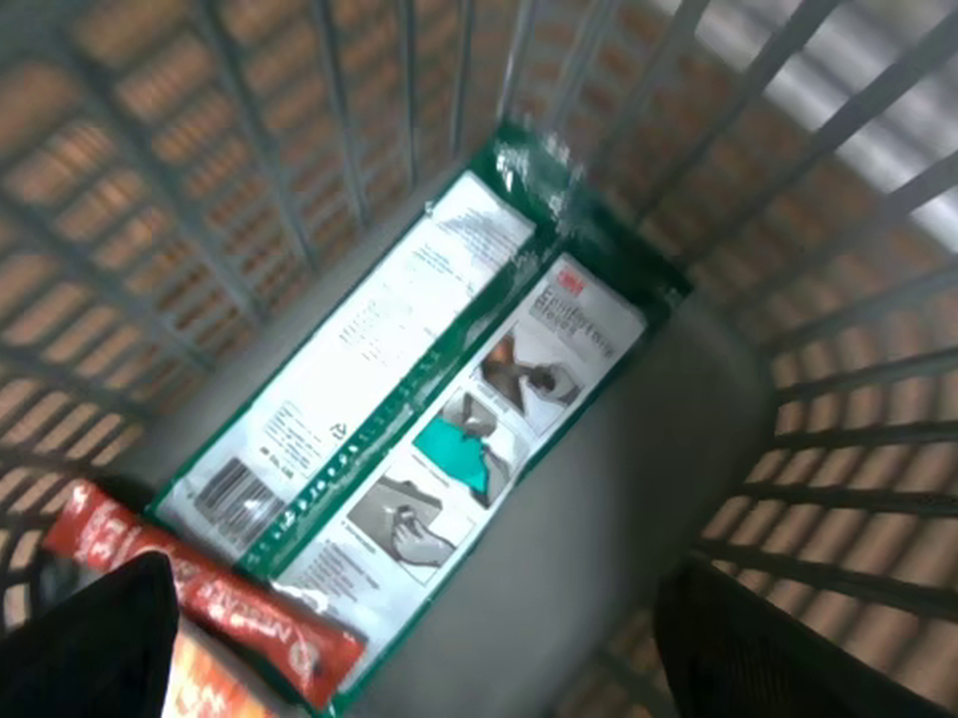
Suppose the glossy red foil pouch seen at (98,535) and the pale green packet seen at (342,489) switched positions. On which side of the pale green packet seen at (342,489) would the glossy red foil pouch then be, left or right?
right
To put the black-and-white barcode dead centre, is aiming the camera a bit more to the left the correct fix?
yes
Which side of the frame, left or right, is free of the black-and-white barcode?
right
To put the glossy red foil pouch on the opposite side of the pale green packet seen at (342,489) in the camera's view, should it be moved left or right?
right
